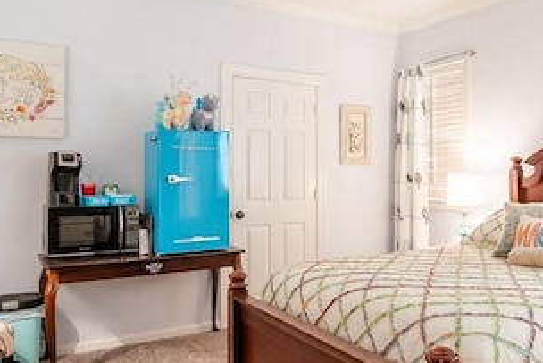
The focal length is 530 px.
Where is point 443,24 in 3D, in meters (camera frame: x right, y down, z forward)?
(1.56, -1.42, 4.59)

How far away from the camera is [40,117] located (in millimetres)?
3878

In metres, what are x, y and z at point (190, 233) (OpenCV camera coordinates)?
(-0.51, 0.34, 3.75)

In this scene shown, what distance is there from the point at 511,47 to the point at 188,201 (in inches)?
106

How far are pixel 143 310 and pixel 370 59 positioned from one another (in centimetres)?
293

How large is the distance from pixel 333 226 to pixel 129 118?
1.92m

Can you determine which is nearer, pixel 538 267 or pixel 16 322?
pixel 538 267

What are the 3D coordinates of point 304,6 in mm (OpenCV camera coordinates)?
(309, -1520, 4641)

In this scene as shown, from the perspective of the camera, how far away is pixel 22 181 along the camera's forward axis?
3.86 meters

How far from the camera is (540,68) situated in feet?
12.1

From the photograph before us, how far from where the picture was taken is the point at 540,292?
1.89 m

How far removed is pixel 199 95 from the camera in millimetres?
4340

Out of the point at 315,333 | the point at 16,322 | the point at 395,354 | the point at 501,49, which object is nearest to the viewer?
the point at 395,354

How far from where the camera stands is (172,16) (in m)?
4.26

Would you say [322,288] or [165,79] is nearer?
[322,288]

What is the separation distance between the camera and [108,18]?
13.4 feet

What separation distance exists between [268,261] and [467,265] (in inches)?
88.2

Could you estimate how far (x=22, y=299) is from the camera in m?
3.57

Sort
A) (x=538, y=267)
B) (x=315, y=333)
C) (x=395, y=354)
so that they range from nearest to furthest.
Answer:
1. (x=395, y=354)
2. (x=315, y=333)
3. (x=538, y=267)

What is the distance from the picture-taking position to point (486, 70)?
412 cm

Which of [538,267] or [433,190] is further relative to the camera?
[433,190]

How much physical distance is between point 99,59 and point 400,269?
2695 millimetres

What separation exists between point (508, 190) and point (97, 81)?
123 inches
